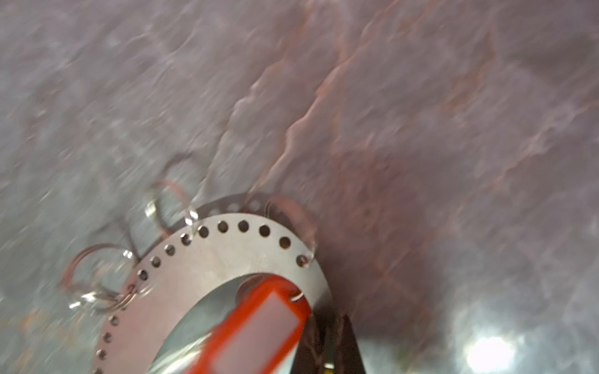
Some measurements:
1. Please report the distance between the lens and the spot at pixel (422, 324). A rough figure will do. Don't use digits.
nine centimetres
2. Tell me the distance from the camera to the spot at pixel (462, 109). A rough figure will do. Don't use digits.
eight centimetres
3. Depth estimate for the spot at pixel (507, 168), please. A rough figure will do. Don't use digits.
eight centimetres
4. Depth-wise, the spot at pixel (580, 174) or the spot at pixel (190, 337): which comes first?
the spot at pixel (580, 174)
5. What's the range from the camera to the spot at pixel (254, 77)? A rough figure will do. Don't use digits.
ten centimetres
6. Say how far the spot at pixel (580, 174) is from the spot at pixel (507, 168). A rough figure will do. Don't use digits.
two centimetres
